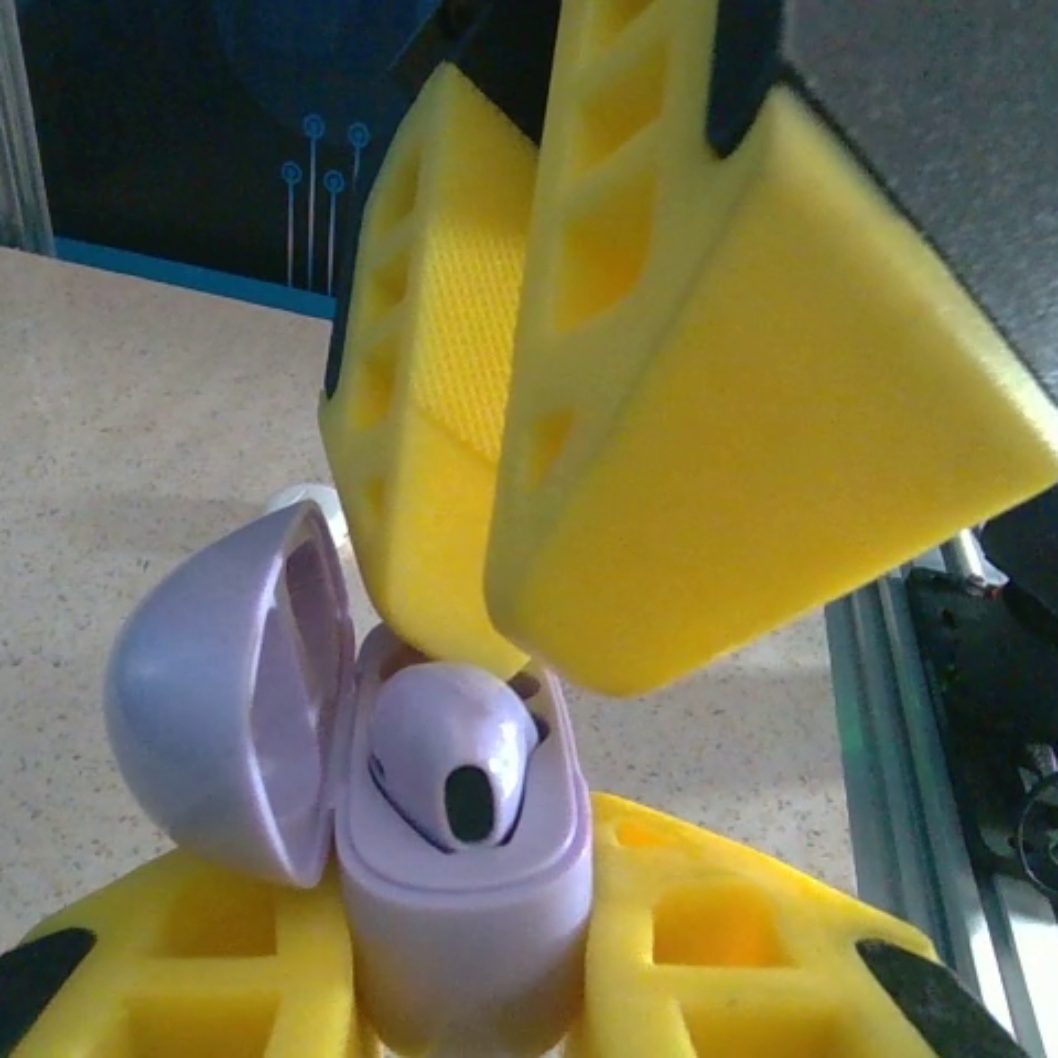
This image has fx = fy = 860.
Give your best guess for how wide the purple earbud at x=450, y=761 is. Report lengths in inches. 0.5 inches.
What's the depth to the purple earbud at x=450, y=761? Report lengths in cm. 6.1 centimetres.
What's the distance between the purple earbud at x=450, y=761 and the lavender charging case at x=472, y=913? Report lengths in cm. 1.0 centimetres.
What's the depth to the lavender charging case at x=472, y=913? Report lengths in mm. 58 millimetres.
